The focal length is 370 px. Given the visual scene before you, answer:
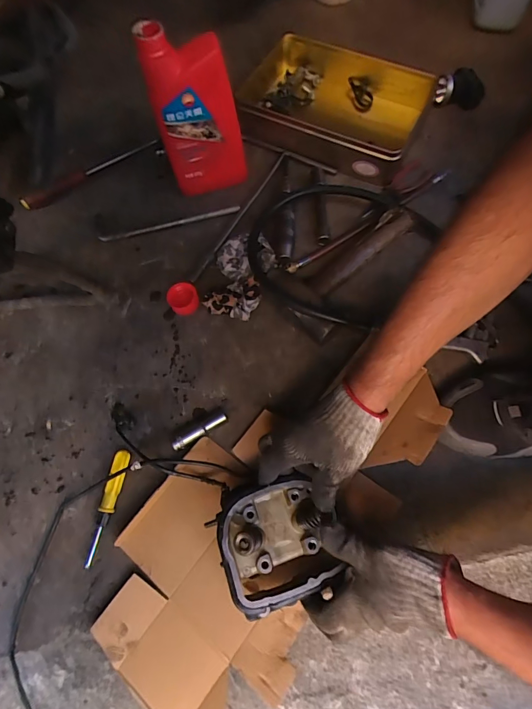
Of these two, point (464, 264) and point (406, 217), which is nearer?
point (464, 264)

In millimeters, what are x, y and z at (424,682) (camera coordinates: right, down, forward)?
(173, 358, 402)

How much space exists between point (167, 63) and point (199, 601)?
0.654 metres

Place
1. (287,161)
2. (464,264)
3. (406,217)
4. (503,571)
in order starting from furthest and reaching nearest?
(287,161)
(406,217)
(503,571)
(464,264)

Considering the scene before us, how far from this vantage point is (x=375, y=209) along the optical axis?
0.615 metres

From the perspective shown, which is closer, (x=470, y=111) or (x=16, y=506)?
(x=16, y=506)

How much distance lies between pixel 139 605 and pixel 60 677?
0.119m

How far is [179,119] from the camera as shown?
523mm

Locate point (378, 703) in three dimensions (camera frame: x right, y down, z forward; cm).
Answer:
(12.3, 38.0, 40.0)

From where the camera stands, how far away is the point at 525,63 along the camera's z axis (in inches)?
35.82

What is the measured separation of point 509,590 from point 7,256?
25.90 inches

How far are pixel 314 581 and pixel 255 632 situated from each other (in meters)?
0.101

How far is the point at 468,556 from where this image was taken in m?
0.424

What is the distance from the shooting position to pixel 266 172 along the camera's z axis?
730 millimetres

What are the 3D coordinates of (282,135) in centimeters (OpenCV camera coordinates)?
(2.9, -39.6, 66.7)

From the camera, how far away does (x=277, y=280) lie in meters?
0.518

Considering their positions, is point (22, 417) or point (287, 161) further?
point (287, 161)

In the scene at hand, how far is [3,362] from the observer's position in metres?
0.547

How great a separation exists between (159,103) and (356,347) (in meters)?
0.434

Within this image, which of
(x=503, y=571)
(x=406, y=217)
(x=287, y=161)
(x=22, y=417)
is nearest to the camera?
(x=503, y=571)

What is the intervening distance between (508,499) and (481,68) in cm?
100.0

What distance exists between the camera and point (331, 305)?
0.521 metres

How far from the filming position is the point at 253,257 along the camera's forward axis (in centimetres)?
57.4
